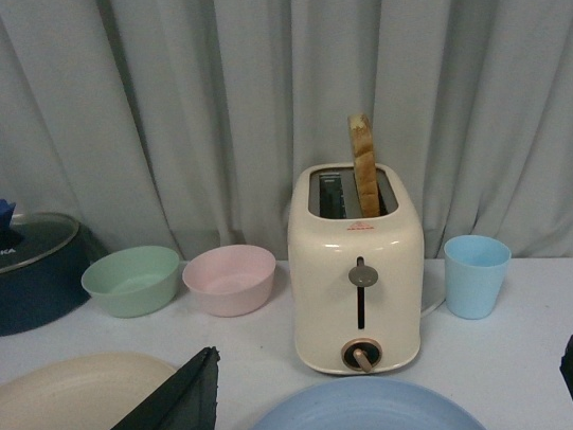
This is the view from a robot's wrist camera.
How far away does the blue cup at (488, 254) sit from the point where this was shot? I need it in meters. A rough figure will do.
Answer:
0.50 m
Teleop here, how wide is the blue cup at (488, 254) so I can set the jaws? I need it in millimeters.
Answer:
62 mm
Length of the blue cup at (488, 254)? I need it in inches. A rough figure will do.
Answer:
4 in
